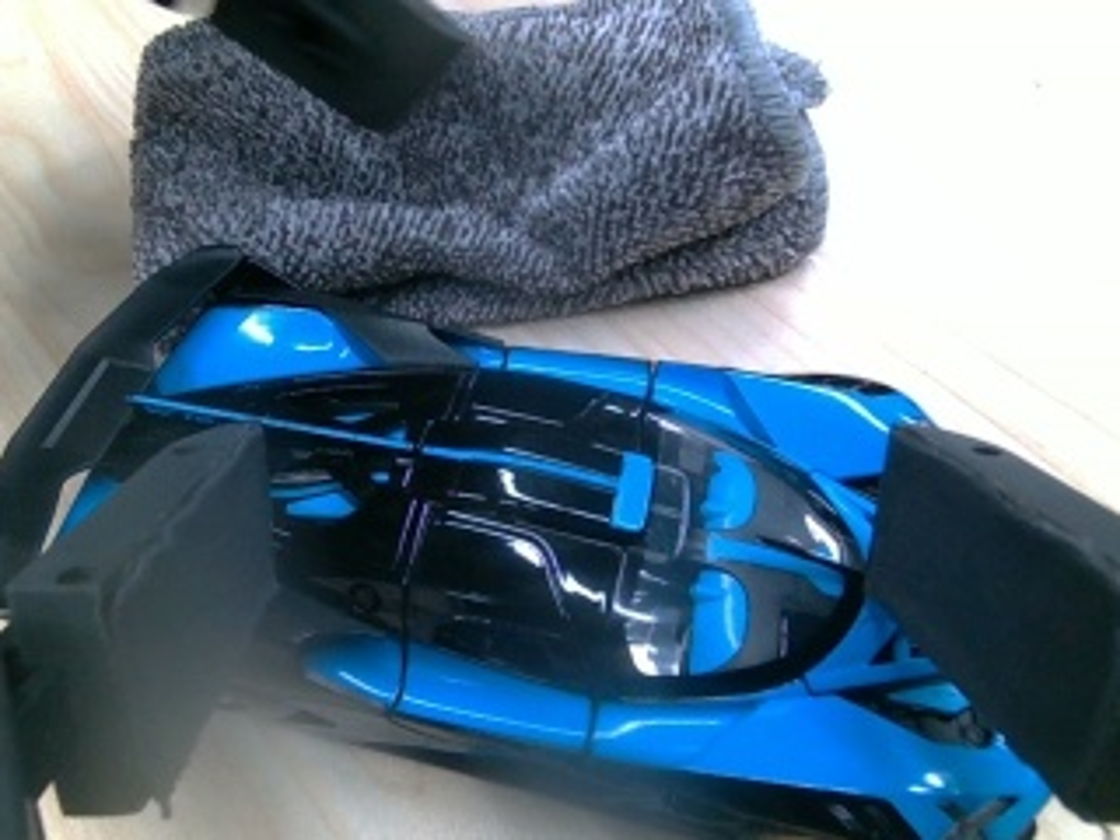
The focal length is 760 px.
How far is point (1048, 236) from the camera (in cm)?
16.8
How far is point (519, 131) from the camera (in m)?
0.14
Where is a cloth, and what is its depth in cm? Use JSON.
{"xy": [593, 180], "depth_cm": 14.1}
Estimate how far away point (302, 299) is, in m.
0.13
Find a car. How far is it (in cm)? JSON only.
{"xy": [572, 523], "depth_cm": 9.7}
